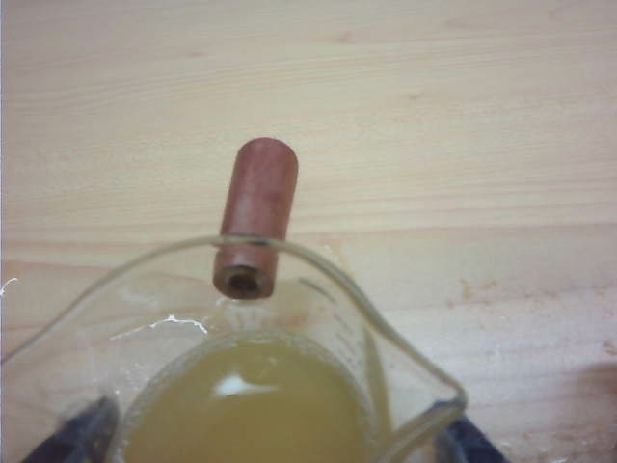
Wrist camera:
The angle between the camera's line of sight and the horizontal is 46°.
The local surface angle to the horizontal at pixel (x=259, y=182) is 14°.
